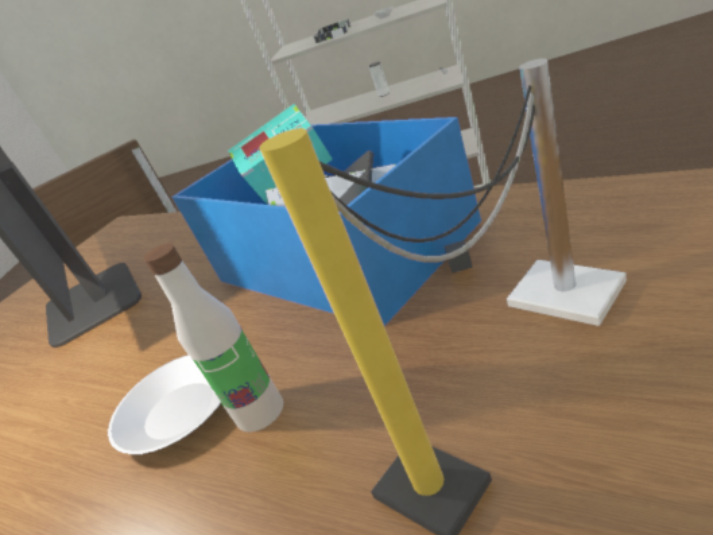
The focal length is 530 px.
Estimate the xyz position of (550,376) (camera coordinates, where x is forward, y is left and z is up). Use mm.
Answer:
(529, -197, -111)

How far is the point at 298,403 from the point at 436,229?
11.87 inches

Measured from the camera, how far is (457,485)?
44.8cm

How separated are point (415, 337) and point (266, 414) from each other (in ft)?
0.649

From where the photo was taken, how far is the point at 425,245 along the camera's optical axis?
0.726 m

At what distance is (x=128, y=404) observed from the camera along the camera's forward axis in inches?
27.45

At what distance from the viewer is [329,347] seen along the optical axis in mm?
689

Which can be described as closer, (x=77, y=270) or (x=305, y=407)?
(x=305, y=407)

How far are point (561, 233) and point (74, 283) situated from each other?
40.04 inches

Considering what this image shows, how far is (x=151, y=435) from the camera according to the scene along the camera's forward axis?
0.655 metres

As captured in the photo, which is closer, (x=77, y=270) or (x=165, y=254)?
(x=165, y=254)

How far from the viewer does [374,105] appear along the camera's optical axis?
2.213m

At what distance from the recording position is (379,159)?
0.880 metres

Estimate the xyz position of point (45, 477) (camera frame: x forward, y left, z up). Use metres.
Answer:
(0.664, 0.381, -0.258)

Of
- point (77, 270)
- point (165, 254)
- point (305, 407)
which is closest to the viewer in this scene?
point (165, 254)

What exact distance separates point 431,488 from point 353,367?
0.218 metres

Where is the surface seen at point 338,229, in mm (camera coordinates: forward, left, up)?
(320, 10, 23)

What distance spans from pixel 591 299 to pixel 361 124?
46.0 cm

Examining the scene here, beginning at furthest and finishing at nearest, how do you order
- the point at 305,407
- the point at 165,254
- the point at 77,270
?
the point at 77,270 → the point at 305,407 → the point at 165,254

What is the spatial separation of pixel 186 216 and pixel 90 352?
0.903 feet

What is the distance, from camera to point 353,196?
738 mm

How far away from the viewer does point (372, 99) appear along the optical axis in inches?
90.77
